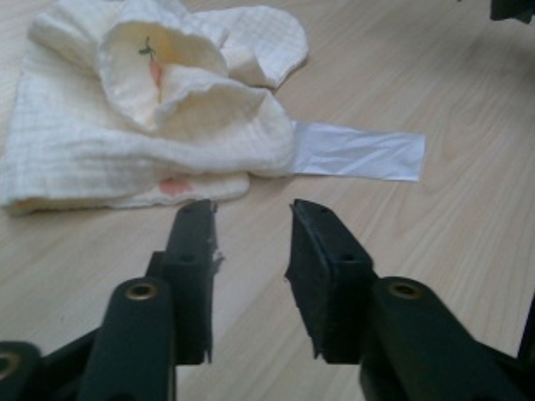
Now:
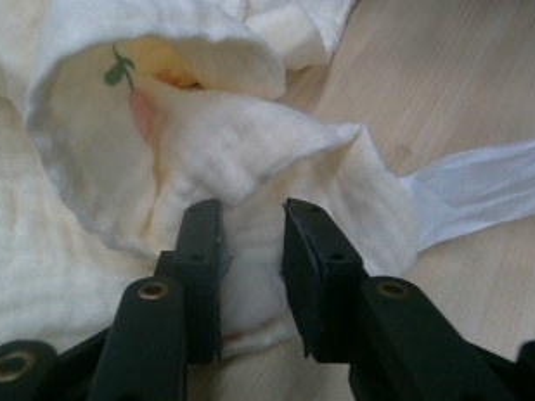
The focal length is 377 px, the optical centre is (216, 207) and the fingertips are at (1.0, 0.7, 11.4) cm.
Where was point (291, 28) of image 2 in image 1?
[241, 54]
